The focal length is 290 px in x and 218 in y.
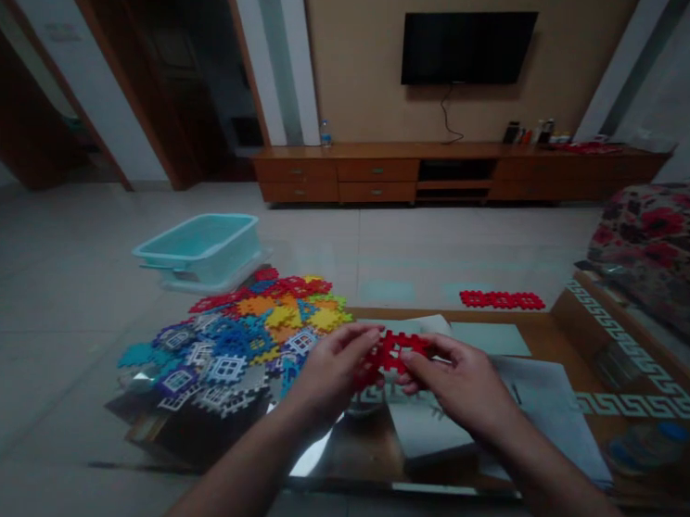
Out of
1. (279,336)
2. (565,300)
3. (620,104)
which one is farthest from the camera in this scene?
(620,104)

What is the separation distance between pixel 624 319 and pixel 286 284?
0.769 metres

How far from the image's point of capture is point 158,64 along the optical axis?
6.444 ft

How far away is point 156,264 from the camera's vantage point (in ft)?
2.067

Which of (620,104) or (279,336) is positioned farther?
(620,104)

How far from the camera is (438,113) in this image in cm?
172.9

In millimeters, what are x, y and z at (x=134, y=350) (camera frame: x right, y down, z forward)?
(-368, 211, 561)

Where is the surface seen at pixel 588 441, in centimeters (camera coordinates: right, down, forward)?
(52.4, 51.5, 62.4)

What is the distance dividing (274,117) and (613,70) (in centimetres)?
209.0

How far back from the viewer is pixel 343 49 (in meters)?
1.475

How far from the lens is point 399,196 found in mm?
1837

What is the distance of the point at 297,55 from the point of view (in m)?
1.535

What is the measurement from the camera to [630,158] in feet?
5.358

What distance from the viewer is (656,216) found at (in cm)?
84.6

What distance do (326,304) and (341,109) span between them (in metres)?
1.838

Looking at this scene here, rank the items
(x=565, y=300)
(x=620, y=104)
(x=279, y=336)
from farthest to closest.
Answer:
(x=620, y=104) → (x=565, y=300) → (x=279, y=336)

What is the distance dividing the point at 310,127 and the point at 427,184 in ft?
3.077

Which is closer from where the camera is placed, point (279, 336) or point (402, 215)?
point (279, 336)

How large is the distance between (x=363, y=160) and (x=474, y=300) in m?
1.421

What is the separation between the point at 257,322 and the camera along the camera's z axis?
0.561 metres

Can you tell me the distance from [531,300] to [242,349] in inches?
22.59

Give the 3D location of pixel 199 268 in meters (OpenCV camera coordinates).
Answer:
(-0.307, 0.024, 0.643)
